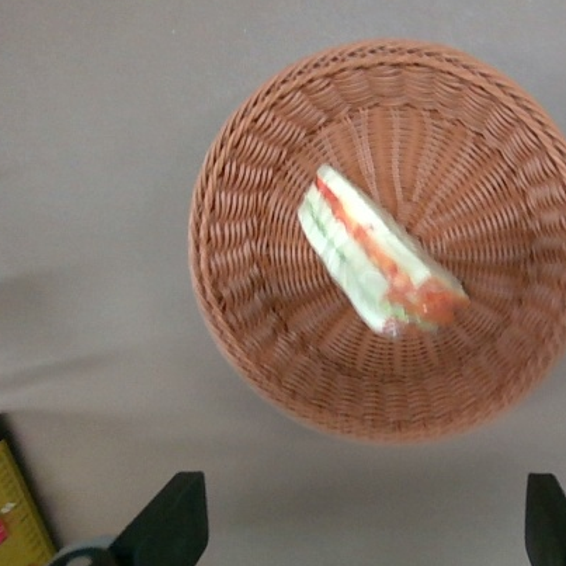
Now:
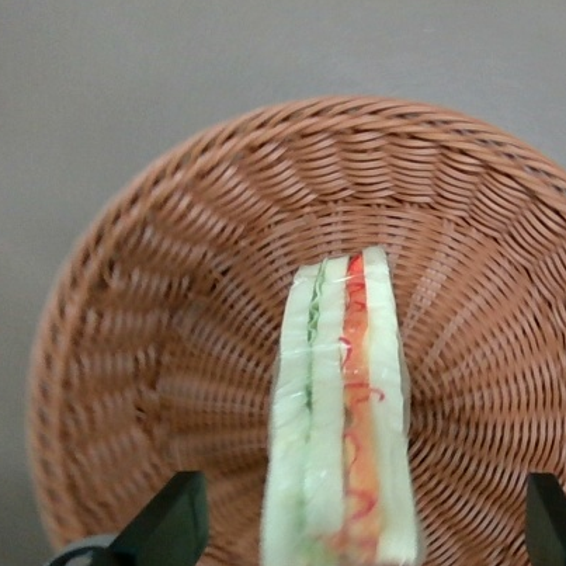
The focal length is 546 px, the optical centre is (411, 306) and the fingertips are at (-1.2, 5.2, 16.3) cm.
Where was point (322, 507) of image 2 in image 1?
[375, 286]
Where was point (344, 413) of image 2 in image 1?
[361, 247]
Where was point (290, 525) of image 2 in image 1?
[368, 303]
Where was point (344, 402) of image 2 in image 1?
[358, 243]
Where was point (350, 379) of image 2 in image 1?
[354, 233]
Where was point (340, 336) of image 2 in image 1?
[335, 218]
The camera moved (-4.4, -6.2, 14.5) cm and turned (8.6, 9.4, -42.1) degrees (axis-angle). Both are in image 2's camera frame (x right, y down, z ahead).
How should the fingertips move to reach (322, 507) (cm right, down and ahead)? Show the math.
In image 1: (375, 286)
Lens distortion: small
Without the rotation = (375, 286) rotated by (-8.6, -9.4, 42.1) degrees = (285, 310)
Shift in y = 310 - 507 = -197 px
Pixels from centre = 310 - 306 = 4 px
Depth = (focal length · move down - pixels from centre · move ahead) / shift = (546 · (-6.2) - 4 · 14.5) / (-197) = (-3385.2 - 58) / (-197) = -3443.2 / (-197) = 17.5 cm
Right of the camera = (x - centre x) · depth / focal length = (322 - 411) · 17.5 / 546 = -2.9 cm
Down from the camera = (y - centre y) · depth / focal length = (507 - 306) · 17.5 / 546 = 6.4 cm
From the fingertips = (right, down, depth) - fingertips = (-2.9, 6.4, 17.5) - (-1.2, 5.2, 16.3) = (-1.7, 1.2, 1.2) cm
Would the fingertips close on that exact spot? maybe
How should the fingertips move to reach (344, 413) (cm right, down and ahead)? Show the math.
In image 1: (361, 247)
Lens distortion: small
Without the rotation = (361, 247) rotated by (-8.6, -9.4, 42.1) degrees = (302, 271)
Shift in y = 271 - 413 = -142 px
Pixels from centre = 271 - 306 = -35 px
Depth = (focal length · move down - pixels from centre · move ahead) / shift = (546 · (-6.2) - (-35) · 14.5) / (-142) = (-3385.2 - (-507.5)) / (-142) = -2877.7 / (-142) = 20.3 cm
Right of the camera = (x - centre x) · depth / focal length = (344 - 411) · 20.3 / 546 = -2.5 cm
Down from the camera = (y - centre y) · depth / focal length = (413 - 306) · 20.3 / 546 = 4.0 cm
From the fingertips = (right, down, depth) - fingertips = (-2.5, 4.0, 20.3) - (-1.2, 5.2, 16.3) = (-1.3, -1.2, 4.0) cm
Would the fingertips close on that exact spot? no
